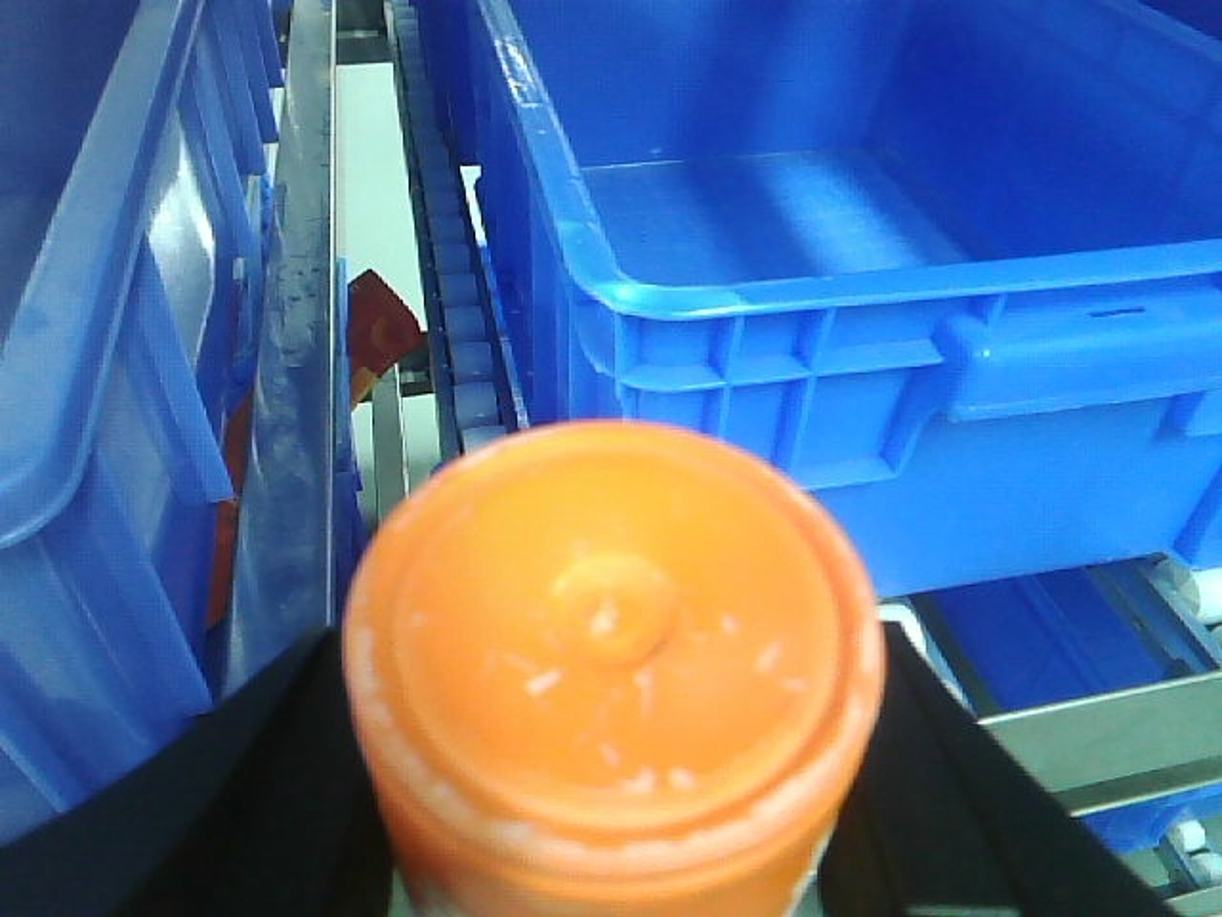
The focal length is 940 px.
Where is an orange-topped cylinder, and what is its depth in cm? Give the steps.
Position in the image: (613, 639)
Edges: (346, 669), (881, 669)
Size in the image = 881 − 346 = 535 px
True size ≈ 4.6 cm
Distance = focal length × true size / size in the image = 940 × 4.6 / 535 = 8.1 cm
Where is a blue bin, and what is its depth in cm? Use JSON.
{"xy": [892, 247], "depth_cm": 59.9}
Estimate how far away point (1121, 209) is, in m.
0.468
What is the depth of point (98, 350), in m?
0.235
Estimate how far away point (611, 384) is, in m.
0.281
